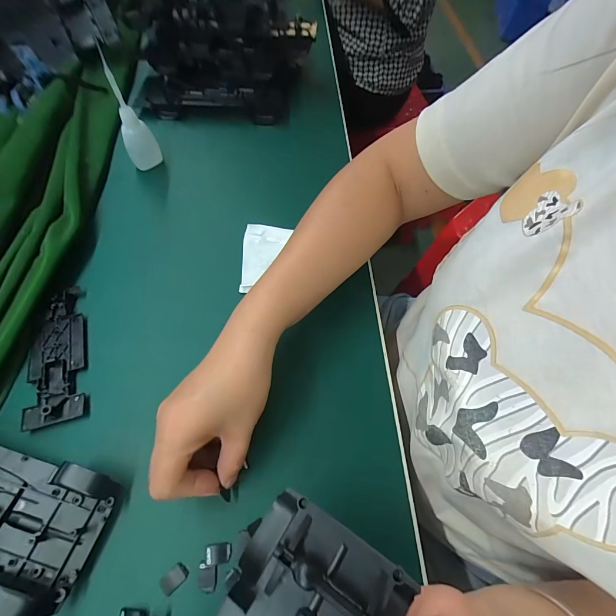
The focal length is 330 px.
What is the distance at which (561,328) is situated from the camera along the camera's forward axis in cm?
16.9

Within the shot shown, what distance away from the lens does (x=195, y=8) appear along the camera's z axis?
0.416 m

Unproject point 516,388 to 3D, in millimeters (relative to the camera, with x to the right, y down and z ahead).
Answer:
(112, 44, 180)

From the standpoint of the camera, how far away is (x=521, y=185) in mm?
195

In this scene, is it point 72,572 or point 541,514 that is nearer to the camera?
point 541,514

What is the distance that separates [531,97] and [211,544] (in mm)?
345

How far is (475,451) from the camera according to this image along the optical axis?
0.191 m

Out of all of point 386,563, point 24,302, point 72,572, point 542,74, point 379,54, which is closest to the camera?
point 386,563

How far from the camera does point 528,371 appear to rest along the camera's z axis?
17.7 centimetres

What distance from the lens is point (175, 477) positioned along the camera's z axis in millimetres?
197

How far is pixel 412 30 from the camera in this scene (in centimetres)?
67.8

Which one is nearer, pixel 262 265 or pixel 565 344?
pixel 565 344

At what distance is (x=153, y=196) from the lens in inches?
16.28

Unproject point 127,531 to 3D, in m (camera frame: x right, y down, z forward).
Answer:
(-0.124, 0.153, 0.229)

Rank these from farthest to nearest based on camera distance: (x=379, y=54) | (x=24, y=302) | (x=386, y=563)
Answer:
(x=379, y=54)
(x=24, y=302)
(x=386, y=563)

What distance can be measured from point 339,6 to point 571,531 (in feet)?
2.971

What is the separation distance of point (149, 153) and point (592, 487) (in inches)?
18.43

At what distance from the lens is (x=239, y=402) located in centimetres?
20.7

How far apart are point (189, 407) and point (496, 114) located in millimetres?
258

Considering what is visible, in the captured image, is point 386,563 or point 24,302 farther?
point 24,302

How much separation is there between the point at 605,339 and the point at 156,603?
296mm

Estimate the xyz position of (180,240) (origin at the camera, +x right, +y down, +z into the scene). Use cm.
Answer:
(-16.9, -9.0, 44.3)

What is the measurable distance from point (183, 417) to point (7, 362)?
18.9 centimetres
